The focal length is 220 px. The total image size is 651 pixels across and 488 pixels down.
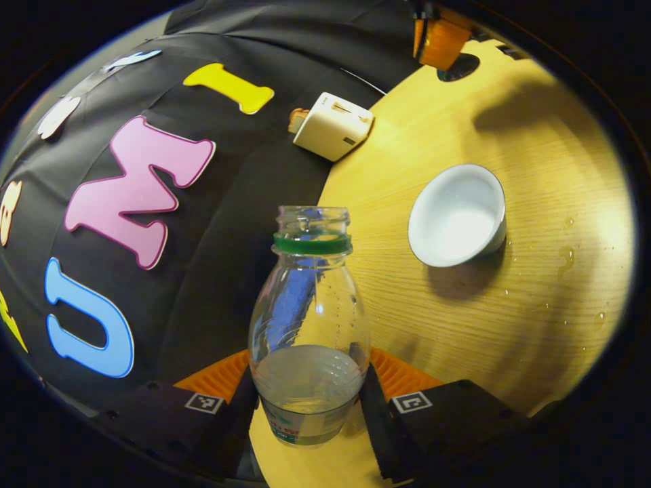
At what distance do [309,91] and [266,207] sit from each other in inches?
20.03

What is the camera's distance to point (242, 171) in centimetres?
46.2

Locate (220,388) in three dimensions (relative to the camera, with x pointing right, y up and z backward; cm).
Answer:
(-4.5, -7.2, -6.8)

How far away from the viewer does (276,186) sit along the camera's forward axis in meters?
0.51

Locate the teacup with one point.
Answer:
[457, 215]

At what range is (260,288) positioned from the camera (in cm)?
47.2

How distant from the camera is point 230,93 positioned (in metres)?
0.42

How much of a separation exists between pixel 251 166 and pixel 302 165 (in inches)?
5.64

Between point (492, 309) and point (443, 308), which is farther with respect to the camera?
point (443, 308)

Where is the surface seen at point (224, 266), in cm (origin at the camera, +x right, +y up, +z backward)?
(-21.5, -5.4, -42.9)

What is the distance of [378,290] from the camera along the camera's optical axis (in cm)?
24.5

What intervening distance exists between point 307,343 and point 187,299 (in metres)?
0.42

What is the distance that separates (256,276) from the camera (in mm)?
471

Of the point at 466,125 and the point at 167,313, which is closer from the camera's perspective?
the point at 466,125

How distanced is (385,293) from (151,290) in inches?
16.86

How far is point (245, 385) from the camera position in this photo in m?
0.07

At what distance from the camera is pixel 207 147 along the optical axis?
0.40 m

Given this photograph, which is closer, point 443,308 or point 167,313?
point 443,308
